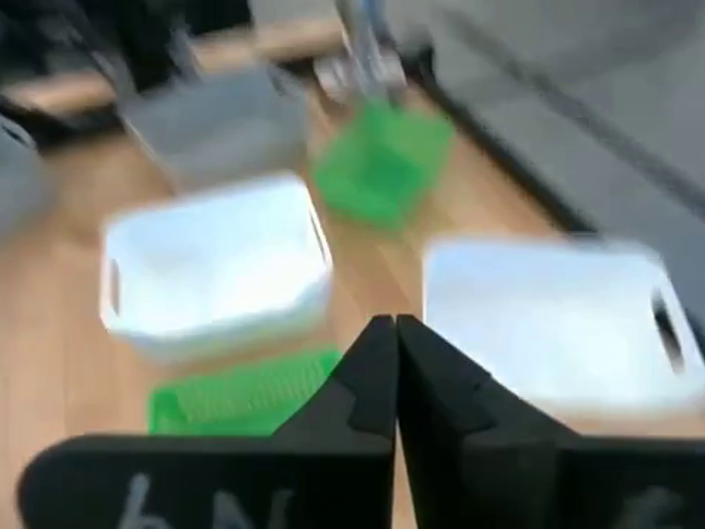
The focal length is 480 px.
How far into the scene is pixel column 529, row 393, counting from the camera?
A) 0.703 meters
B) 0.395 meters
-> B
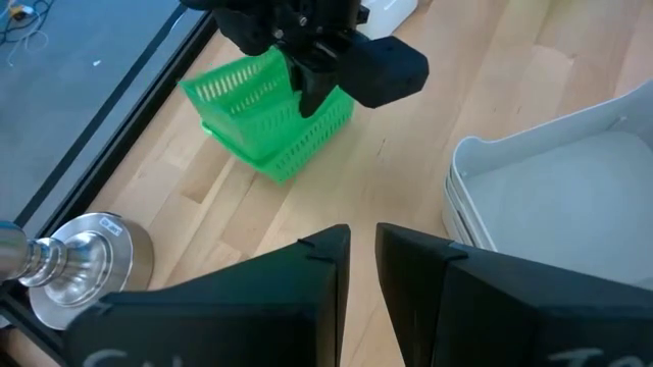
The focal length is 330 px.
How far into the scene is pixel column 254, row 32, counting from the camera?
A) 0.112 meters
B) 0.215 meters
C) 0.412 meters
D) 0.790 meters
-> B
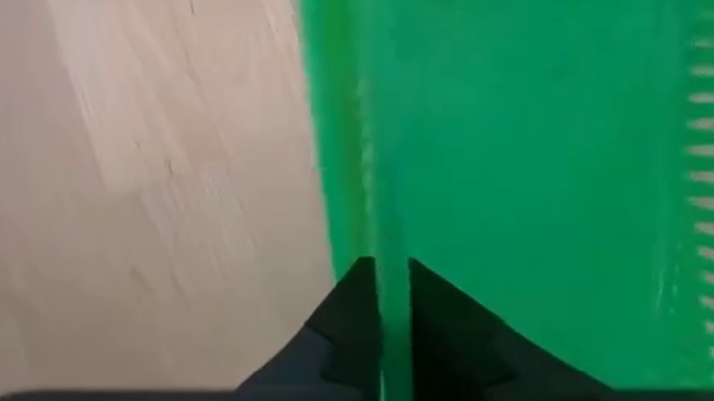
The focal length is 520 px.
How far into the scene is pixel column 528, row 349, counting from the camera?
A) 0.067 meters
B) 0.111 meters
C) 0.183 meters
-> A
